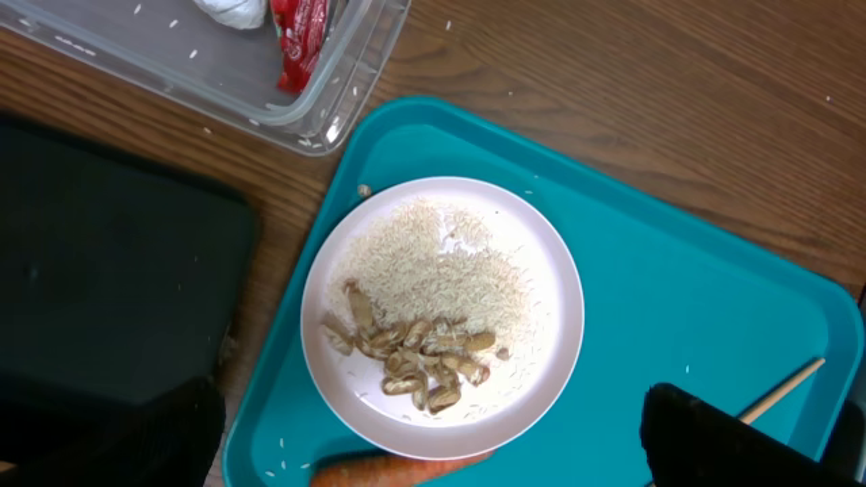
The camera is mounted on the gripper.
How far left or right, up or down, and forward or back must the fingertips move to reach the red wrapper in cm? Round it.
About 7 cm left, 8 cm up and 21 cm forward.

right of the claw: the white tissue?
no

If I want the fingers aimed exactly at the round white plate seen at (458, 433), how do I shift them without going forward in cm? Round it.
2 cm right and 18 cm down to line up with the round white plate.

